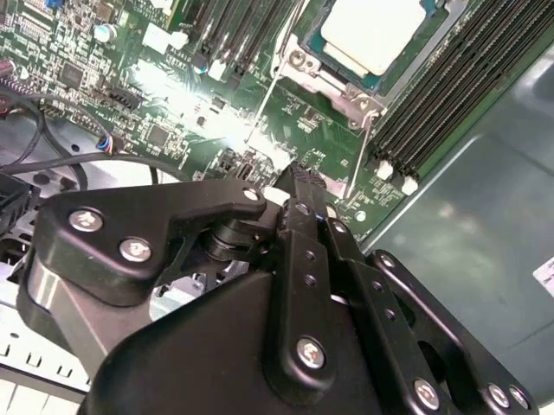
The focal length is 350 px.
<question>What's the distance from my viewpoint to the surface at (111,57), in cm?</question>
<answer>19.5 centimeters.</answer>
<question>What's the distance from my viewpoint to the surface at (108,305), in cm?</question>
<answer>6.7 centimeters.</answer>
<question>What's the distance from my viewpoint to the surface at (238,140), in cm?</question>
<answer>21.9 centimeters.</answer>
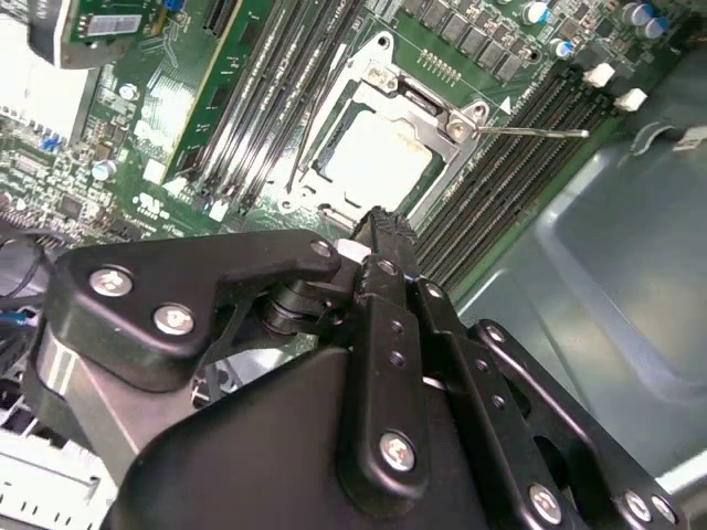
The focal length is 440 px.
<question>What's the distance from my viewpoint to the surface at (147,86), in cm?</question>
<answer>20.9 centimeters.</answer>
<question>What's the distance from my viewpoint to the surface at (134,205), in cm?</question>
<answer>24.1 centimeters.</answer>
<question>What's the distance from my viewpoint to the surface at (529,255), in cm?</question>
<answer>23.1 centimeters.</answer>
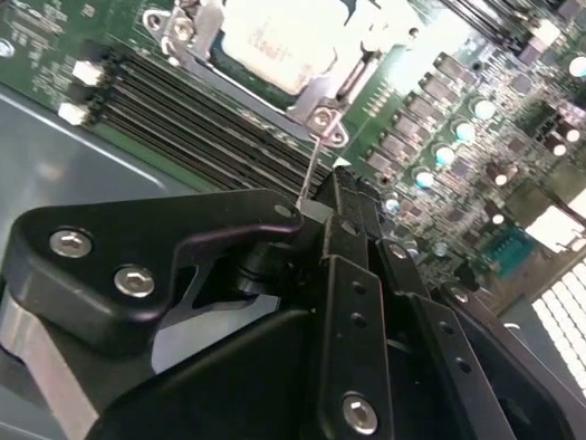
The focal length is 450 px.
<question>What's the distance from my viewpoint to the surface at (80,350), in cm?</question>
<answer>6.8 centimeters.</answer>
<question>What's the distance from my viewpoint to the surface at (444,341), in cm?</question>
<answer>8.6 centimeters.</answer>
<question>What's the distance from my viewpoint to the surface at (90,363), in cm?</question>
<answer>6.7 centimeters.</answer>
